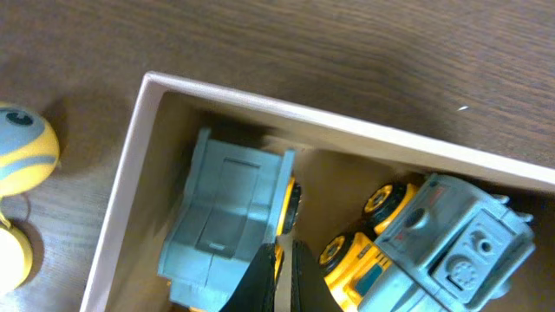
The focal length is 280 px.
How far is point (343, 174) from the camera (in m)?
0.19
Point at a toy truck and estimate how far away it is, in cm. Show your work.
Position in the image: (238, 211)
Edges: (180, 209), (275, 240)
Span in pixels = sqrt((275 - 180)^2 + (240 - 209)^2) = 100 px
Real span ≈ 4.6 cm
Distance = focal length * real span / span in pixels = 280 * 4.6 / 100 = 12.9 cm
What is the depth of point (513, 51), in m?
0.19
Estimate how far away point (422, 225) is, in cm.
12.8
